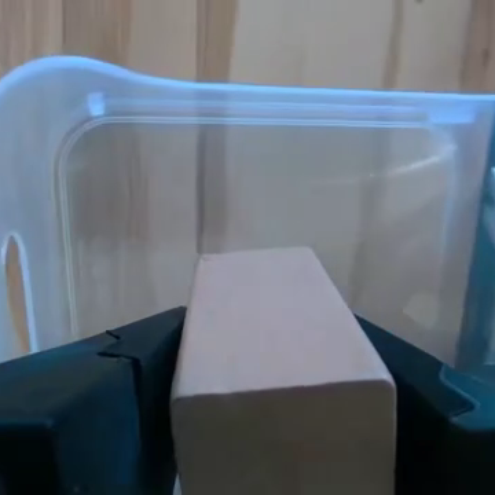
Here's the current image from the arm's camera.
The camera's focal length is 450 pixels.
how far to the pale tan wooden block at (285,406) from the fingertips
I need it in inches. Leave out the unit.
=> 1.9
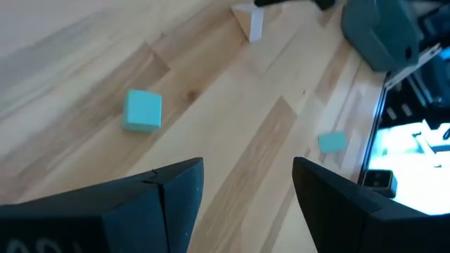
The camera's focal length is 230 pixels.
how far to the teal block at (143,105) from the fingertips
I need it in inches. Leave out the unit.
=> 5.2
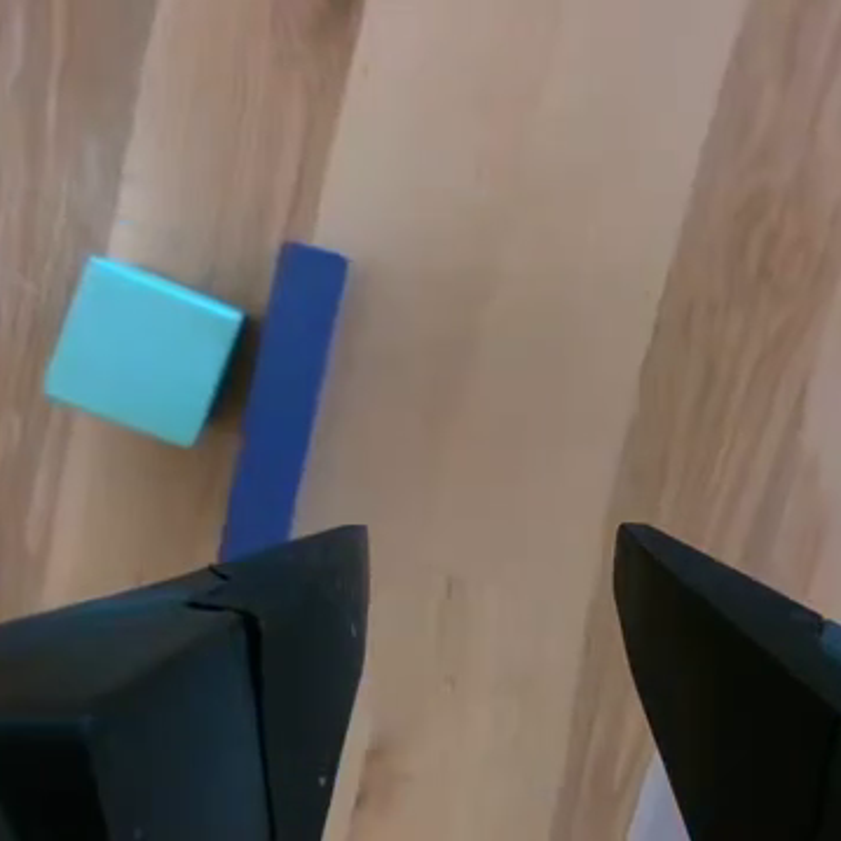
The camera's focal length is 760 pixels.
how far to the teal cube at (146,340) from the fingertips
I need it in inches. Leave out the unit.
=> 3.3
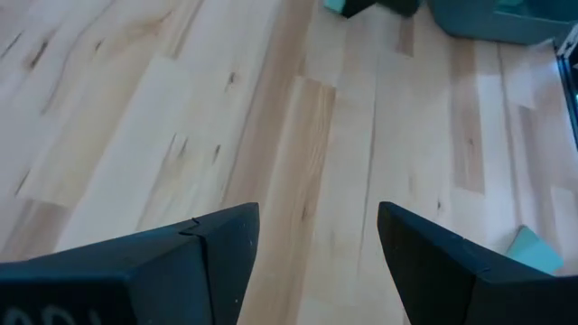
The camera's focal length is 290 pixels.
how far to the teal block at (530,251) from the fingertips
I need it in inches. Leave out the unit.
=> 10.7
